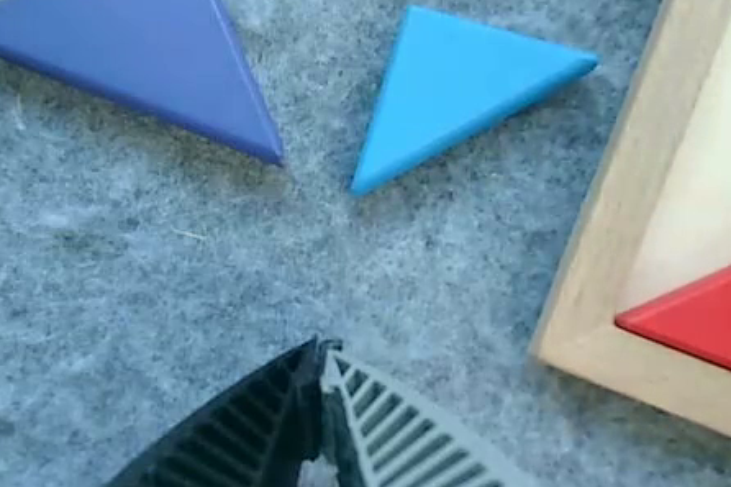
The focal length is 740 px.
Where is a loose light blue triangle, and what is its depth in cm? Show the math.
Pixel: (461, 81)
Edge pixels: (413, 7), (478, 132)
Size in the image = sqrt((478 - 413)**2 + (132 - 7)**2) = 141 px
Actual size ~ 2.4 cm
Distance from the camera = focal length * actual size / size in the image = 740 * 2.4 / 141 = 12.6 cm
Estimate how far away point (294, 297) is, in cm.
13.4
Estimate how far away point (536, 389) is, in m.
0.130
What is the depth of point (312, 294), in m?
0.134
